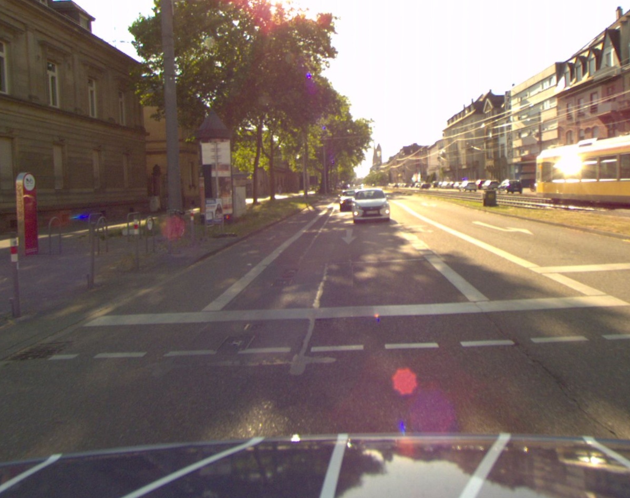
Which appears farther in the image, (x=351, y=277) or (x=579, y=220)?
(x=579, y=220)

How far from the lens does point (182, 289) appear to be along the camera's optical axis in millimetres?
8868

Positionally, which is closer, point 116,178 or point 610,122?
point 116,178

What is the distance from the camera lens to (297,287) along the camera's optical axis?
27.8 ft

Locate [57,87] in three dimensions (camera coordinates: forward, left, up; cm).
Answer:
(2301, 1222, 781)

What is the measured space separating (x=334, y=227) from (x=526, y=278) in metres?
12.5

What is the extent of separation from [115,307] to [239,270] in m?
3.30

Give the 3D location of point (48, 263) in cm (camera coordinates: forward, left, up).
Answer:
(1182, 622, -28)

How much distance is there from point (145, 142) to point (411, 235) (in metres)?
23.0

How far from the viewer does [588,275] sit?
7884mm

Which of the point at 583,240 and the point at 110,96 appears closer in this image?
the point at 583,240

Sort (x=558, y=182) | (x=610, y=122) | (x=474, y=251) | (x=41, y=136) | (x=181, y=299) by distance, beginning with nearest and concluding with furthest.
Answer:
(x=181, y=299), (x=474, y=251), (x=41, y=136), (x=558, y=182), (x=610, y=122)

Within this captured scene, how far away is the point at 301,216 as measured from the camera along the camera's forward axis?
1152 inches

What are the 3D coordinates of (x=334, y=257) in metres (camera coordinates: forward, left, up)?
(11.72, -0.53, -0.15)

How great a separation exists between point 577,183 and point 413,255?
60.2 ft

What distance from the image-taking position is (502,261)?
9.57 metres

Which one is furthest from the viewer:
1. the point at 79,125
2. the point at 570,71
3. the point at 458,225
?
the point at 570,71

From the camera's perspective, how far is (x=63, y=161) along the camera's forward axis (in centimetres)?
2353

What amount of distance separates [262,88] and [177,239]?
17.9 m

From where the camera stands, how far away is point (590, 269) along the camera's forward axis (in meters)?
8.33

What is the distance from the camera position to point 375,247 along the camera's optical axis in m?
13.0

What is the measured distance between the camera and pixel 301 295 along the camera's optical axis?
775 cm

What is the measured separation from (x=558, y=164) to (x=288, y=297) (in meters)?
24.9
